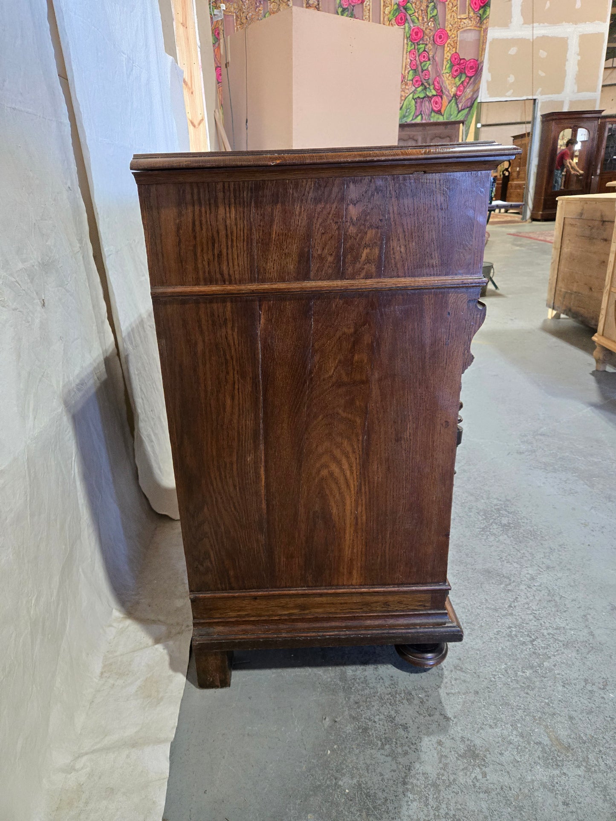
[INFO] est. distance the wood grain panel near (336, 440) to the bun foot near (422, 654): 0.53 m
[INFO] est. distance point (454, 357) to the molded top edge near (324, 157): 0.42 m
[INFO] est. distance point (205, 626) to point (3, 338): 0.69 m
[INFO] the bun foot distance from lens: 1.46 m
[INFO] the molded top edge range from camera: 1.12 m
[INFO] point (205, 626) observed depth: 1.42 m
[INFO] camera range to the wood grain panel near (336, 440): 1.30 m
[INFO] point (3, 338) distance from viewpoint: 1.21 m
